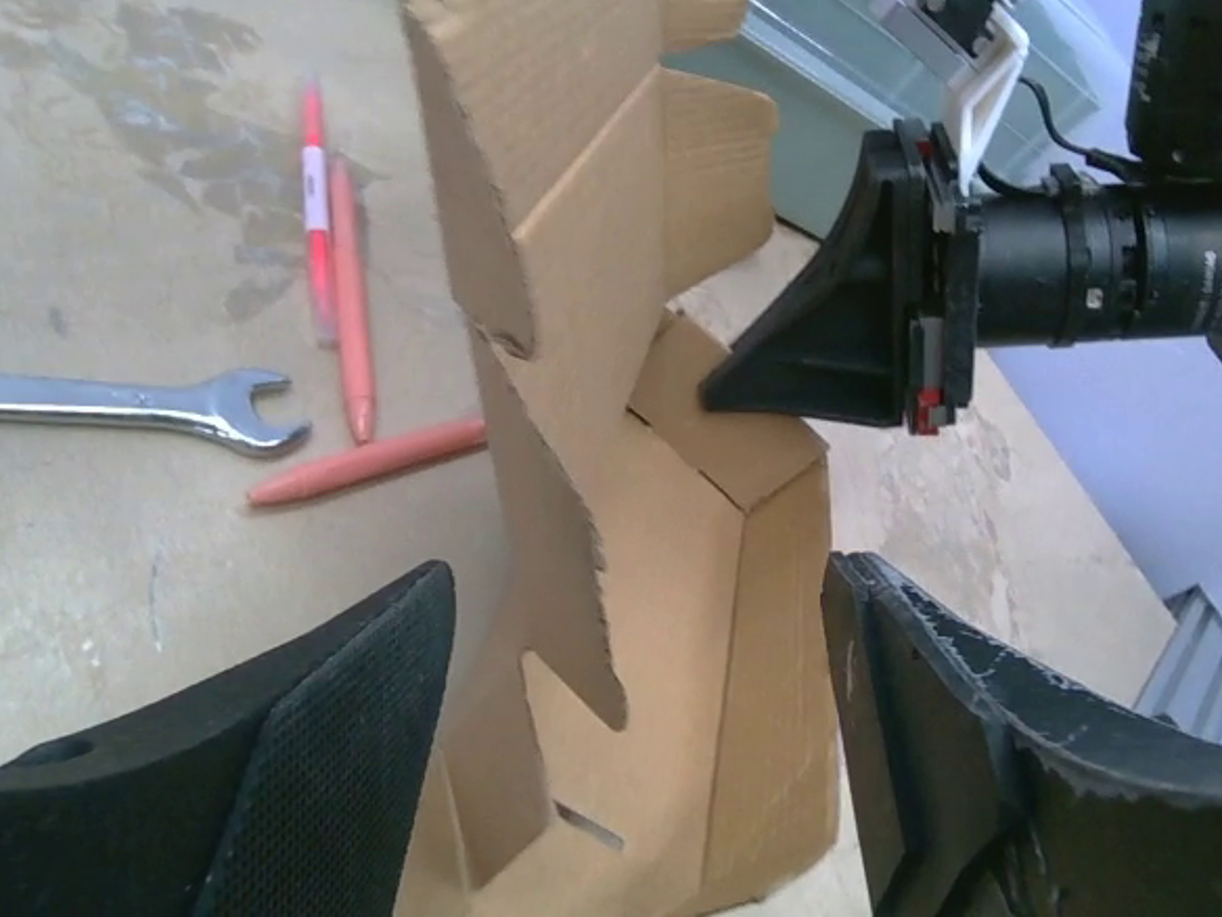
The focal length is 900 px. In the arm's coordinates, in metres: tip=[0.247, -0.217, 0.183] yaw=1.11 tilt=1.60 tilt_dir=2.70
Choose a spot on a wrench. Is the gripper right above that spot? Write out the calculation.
Wrench: at (208, 409)
Where the gripper would land: (317, 856)
Gap right in the picture ~ -0.076 m
Gap up in the picture ~ 0.122 m
Picture right, in the arm's axes = (cos(yaw), sin(yaw)) = (cos(1.11), sin(1.11)) = (0.445, 0.896)
Picture up, in the arm's axes = (-sin(yaw), cos(yaw)) = (-0.896, 0.445)
Move = gap right * picture right + gap up * picture up = -0.076 * (0.445, 0.896) + 0.122 * (-0.896, 0.445) = (-0.143, -0.014) m
Goal = tip + move = (0.247, -0.217) + (-0.143, -0.014) = (0.104, -0.231) m
Length of the move = sqrt((-0.143)**2 + (-0.014)**2) = 0.144 m
Lined up (within 0.02 m)? 0.144 >= 0.02, so no
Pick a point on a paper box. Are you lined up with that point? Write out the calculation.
Paper box: at (628, 800)
Where the gripper would land: (317, 856)
Gap right in the picture ~ 0.078 m
Gap up in the picture ~ 0.022 m
Picture right, in the arm's axes = (cos(yaw), sin(yaw)) = (cos(1.11), sin(1.11)) = (0.445, 0.896)
Picture up, in the arm's axes = (-sin(yaw), cos(yaw)) = (-0.896, 0.445)
Move = gap right * picture right + gap up * picture up = 0.078 * (0.445, 0.896) + 0.022 * (-0.896, 0.445) = (0.015, 0.080) m
Goal = tip + move = (0.247, -0.217) + (0.015, 0.080) = (0.262, -0.137) m
Length of the move = sqrt(0.015**2 + 0.080**2) = 0.081 m
Lined up (within 0.02 m)? 0.081 >= 0.02, so no
